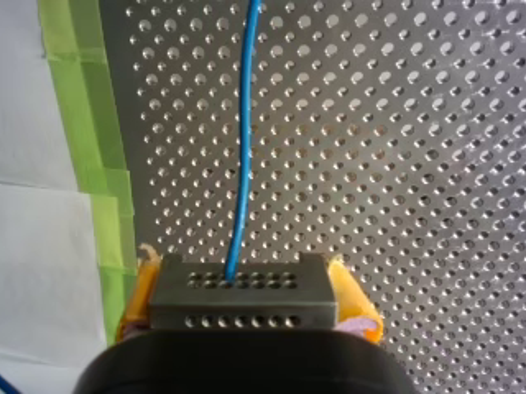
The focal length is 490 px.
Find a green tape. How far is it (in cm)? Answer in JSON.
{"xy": [71, 20], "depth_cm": 38.3}
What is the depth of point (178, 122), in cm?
40.9
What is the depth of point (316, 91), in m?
0.383
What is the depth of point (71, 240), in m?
0.488
